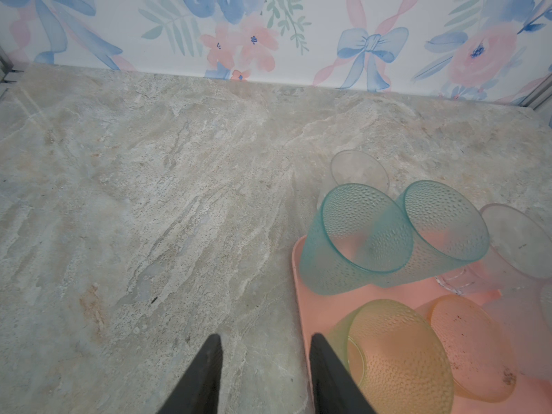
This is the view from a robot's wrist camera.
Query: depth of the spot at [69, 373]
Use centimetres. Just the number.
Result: 20.1
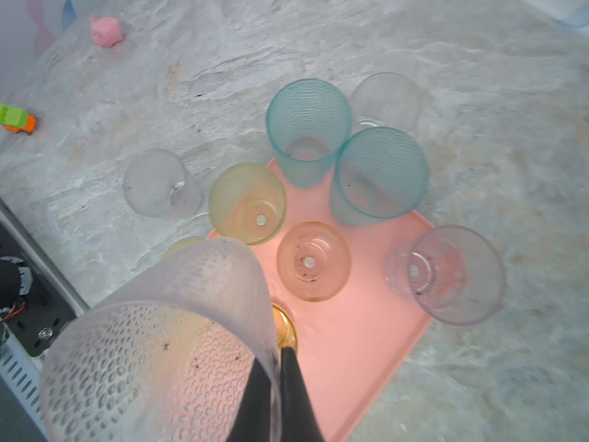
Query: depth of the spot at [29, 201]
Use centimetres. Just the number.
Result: 34.3
